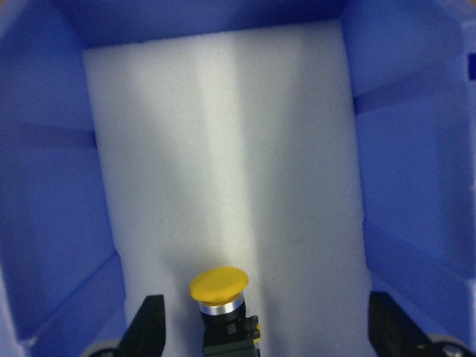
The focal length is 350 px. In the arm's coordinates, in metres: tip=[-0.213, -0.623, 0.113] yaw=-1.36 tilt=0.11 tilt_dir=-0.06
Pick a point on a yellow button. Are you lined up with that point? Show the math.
Yellow button: at (218, 286)
Spot straight below the gripper: (253, 261)
Error right in the picture: about -0.023 m
Error up in the picture: about -0.009 m
Picture right, in the arm's axes = (cos(yaw), sin(yaw)) = (cos(-1.36), sin(-1.36)) = (0.209, -0.978)
Picture up, in the arm's axes = (-sin(yaw), cos(yaw)) = (0.978, 0.209)
Move = error right * picture right + error up * picture up = -0.023 * (0.209, -0.978) + (-0.009) * (0.978, 0.209) = (-0.014, 0.021) m
Target = tip + move = (-0.213, -0.623) + (-0.014, 0.021) = (-0.227, -0.602) m
Distance to move = sqrt((-0.014)^2 + 0.021^2) = 0.025 m
Lined up (within 0.02 m)? 0.025 >= 0.02, so no
